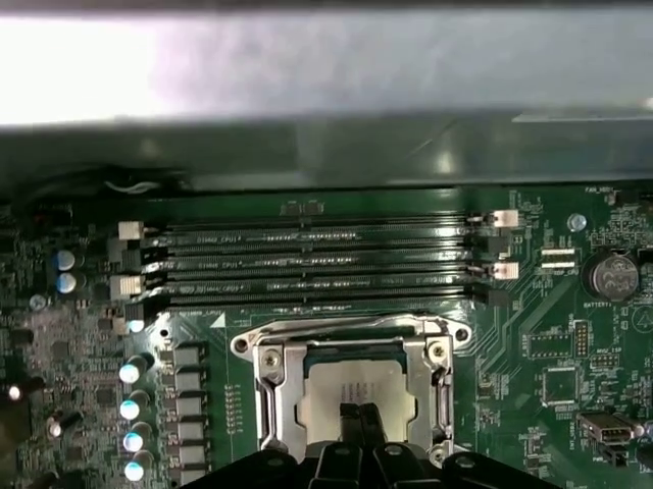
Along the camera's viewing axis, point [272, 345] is 6.5 in out.
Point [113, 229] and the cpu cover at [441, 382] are 5.9 in apart.
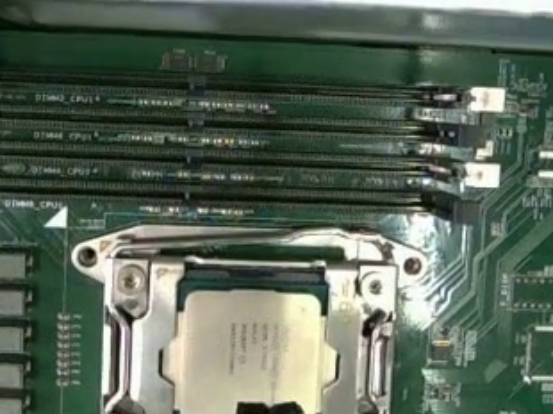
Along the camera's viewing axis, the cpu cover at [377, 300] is 8.2 in out.
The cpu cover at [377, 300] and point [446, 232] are 1.2 in apart.
